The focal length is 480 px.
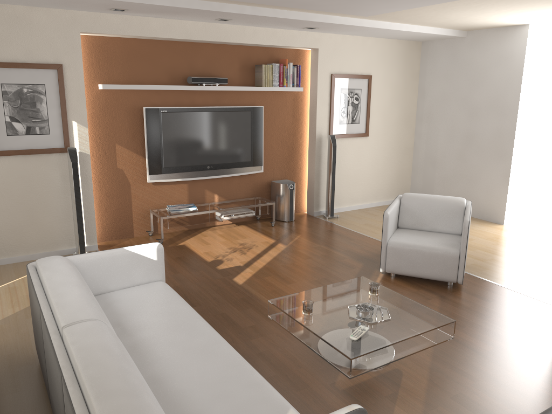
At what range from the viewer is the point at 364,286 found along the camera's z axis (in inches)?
144

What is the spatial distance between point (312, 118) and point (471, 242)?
2.64 metres

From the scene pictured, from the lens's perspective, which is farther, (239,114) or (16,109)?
(239,114)

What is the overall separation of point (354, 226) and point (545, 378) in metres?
3.52

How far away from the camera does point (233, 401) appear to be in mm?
2165

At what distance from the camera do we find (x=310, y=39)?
628 centimetres

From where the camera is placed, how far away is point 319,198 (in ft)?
22.7

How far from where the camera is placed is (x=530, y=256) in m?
5.30

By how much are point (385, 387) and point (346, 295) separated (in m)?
0.76

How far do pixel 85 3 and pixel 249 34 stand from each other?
204 centimetres

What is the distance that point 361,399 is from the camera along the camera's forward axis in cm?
280

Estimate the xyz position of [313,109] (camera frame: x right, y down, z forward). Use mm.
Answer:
(519, -1356, 6628)

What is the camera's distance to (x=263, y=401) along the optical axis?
2163 mm

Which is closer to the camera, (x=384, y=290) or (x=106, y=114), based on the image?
(x=384, y=290)

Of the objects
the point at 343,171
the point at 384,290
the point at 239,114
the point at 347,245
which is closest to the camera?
the point at 384,290

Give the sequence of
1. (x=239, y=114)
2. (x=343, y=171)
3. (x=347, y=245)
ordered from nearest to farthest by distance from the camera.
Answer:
1. (x=347, y=245)
2. (x=239, y=114)
3. (x=343, y=171)

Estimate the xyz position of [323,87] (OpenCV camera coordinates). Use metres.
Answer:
(0.65, -1.64, 6.55)

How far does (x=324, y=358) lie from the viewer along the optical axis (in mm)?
2895

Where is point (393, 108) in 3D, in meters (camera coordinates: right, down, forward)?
(1.79, -1.51, 7.32)

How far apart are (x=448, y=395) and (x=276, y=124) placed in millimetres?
4471

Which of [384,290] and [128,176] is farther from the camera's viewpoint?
[128,176]

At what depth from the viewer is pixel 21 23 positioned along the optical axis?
4.55m

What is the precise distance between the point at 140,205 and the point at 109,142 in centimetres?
84
